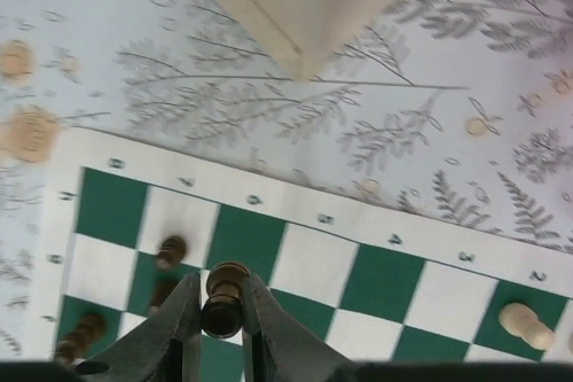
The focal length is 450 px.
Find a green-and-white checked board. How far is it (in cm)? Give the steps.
Pixel: (386, 283)
Endpoints: (40, 243), (538, 247)
Span in pixels = √((538 - 40)² + (247 - 243)²) = 498 px
Physical span ≈ 26.2 cm
Distance from the camera = focal length · physical span / span in pixels = 450 · 26.2 / 498 = 23.7 cm
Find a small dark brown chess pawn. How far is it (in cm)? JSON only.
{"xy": [172, 251], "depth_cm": 22.3}
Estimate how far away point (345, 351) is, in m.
0.24
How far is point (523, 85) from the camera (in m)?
0.21
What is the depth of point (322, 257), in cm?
23.4
